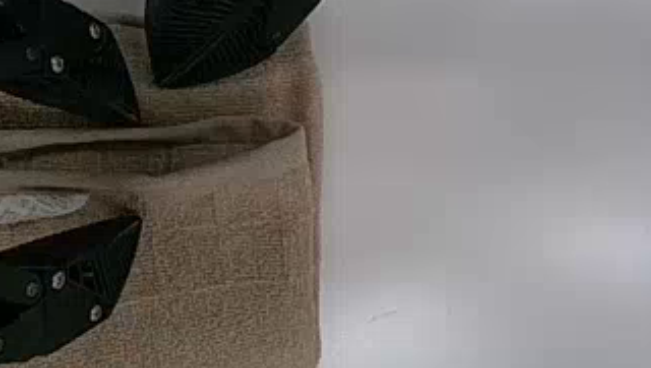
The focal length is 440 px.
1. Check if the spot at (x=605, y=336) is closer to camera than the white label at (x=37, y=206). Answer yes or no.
No
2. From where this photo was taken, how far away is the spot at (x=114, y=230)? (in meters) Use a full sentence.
In this image, the depth of the spot at (x=114, y=230) is roughly 0.171 meters.
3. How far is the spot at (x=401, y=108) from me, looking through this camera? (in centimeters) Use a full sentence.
The spot at (x=401, y=108) has a depth from the camera of 29.1 centimeters.
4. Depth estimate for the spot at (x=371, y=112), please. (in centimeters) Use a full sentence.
The distance between the lens and the spot at (x=371, y=112) is 28.1 centimeters.
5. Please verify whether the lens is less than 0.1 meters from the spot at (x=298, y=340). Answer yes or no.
No
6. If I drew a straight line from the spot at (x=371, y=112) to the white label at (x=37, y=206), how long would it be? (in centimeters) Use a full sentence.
Taking depth into account, the spot at (x=371, y=112) and the white label at (x=37, y=206) are 19.0 centimeters apart.
